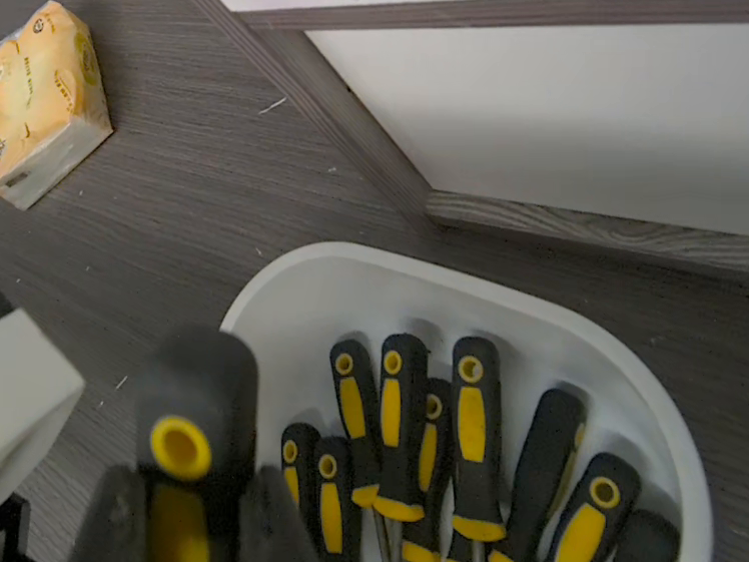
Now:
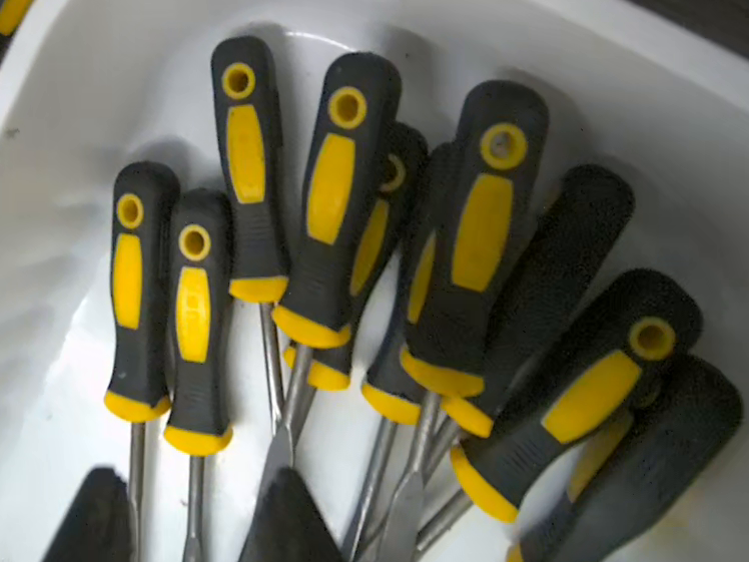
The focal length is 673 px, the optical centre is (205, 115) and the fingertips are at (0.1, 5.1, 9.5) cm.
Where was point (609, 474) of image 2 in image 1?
out of view
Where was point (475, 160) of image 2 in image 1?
[458, 380]
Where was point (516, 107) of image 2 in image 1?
[475, 347]
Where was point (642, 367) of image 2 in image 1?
[604, 514]
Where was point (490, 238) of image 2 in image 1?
[475, 426]
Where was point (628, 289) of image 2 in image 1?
[589, 464]
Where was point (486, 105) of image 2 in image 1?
[459, 349]
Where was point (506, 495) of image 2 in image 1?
out of view
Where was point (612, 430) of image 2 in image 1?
out of view
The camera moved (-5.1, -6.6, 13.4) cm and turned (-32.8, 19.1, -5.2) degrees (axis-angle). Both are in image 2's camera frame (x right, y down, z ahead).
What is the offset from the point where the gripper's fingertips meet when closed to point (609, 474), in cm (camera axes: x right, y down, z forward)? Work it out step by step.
Same point in image 1: out of view, so can't triangulate
Depth ≈ 13.8 cm
Right of the camera ≈ 8.3 cm
Down from the camera ≈ 6.9 cm
From the fingertips = (right, down, depth) - fingertips = (8.3, 6.9, 13.8) - (0.1, 5.1, 9.5) = (8.2, 1.8, 4.3) cm
Between the fingers? no
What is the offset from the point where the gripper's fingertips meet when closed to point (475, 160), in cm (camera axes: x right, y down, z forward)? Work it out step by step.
Same point in image 1: (458, 380)
Lens distortion: small
Without the rotation = (458, 380) rotated by (32.8, -19.1, 5.2) degrees = (206, -16)
Shift in x = 206 - 475 = -269 px
Pixels from centre = 206 - 205 = 1 px
Depth = (focal length × move right - pixels from centre × move ahead) / shift = (673 × (-5.1) - 1 × 13.4) / (-269) = (-3432.3 - 13.4) / (-269) = -3445.7 / (-269) = 12.8 cm
Right of the camera = (x - centre x) × depth / focal length = (475 - 205) × 12.8 / 673 = 5.1 cm
Down from the camera = (y - centre y) × depth / focal length = (160 - 115) × 12.8 / 673 = 0.9 cm
From the fingertips = (right, down, depth) - fingertips = (5.1, 0.9, 12.8) - (0.1, 5.1, 9.5) = (5.0, -4.2, 3.3) cm
Between the fingers? no
